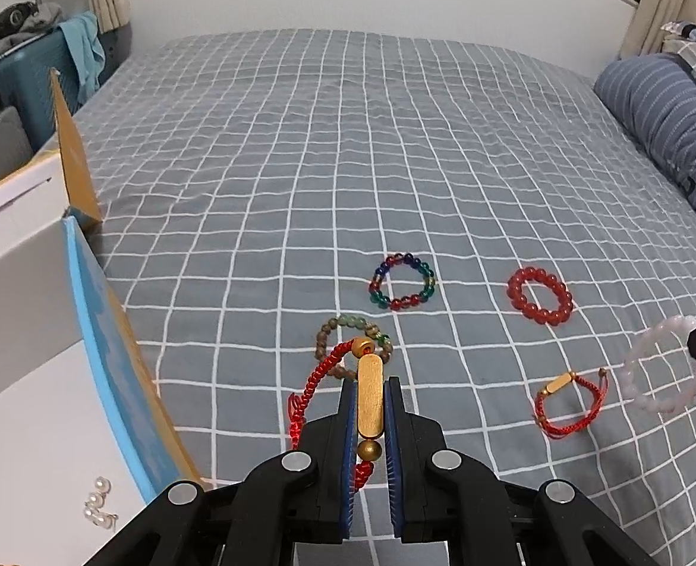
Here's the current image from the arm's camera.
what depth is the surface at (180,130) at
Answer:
approximately 56.0 cm
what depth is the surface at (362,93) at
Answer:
approximately 68.7 cm
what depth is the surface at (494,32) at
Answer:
approximately 87.7 cm
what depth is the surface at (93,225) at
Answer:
approximately 37.2 cm
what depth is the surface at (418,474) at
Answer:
approximately 7.1 cm
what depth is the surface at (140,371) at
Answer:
approximately 22.6 cm
